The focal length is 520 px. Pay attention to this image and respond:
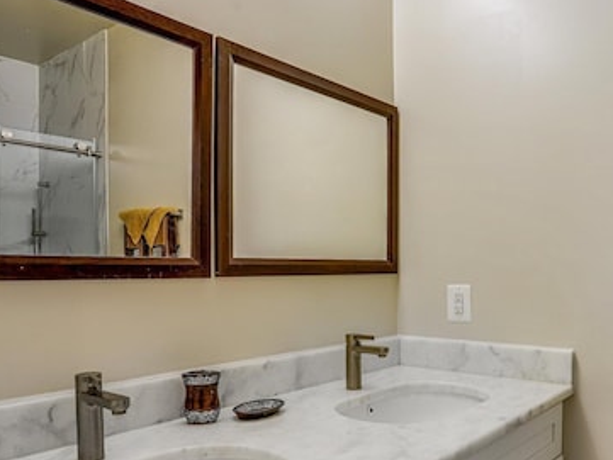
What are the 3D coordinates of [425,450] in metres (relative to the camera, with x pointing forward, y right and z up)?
(0.85, 0.21, -0.38)

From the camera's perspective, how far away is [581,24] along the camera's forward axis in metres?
1.37

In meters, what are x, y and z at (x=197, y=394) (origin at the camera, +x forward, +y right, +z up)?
(1.08, -0.22, -0.34)

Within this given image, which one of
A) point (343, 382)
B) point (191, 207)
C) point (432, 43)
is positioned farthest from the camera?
point (432, 43)

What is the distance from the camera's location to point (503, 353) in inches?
55.9

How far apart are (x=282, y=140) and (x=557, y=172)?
748mm

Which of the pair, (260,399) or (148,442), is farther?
(260,399)

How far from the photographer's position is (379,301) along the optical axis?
5.41ft

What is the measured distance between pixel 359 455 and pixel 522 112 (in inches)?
42.5

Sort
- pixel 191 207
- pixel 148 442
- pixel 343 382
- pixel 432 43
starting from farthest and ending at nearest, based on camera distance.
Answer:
pixel 432 43 → pixel 343 382 → pixel 191 207 → pixel 148 442

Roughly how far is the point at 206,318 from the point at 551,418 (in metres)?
0.88

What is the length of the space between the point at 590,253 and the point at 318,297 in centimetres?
74

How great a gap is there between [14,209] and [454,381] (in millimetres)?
1112

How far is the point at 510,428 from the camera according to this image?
1010 millimetres

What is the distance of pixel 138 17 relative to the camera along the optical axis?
1.15m

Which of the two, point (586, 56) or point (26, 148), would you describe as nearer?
point (26, 148)

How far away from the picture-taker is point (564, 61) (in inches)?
54.6

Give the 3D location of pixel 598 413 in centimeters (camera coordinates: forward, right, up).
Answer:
(125, 77, -48)

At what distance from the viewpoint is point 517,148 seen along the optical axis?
4.79 feet

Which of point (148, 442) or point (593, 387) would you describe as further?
point (593, 387)

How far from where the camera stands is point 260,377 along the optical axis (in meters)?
1.27

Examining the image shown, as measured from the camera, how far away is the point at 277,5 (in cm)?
145

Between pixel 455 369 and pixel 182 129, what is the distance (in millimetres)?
1019
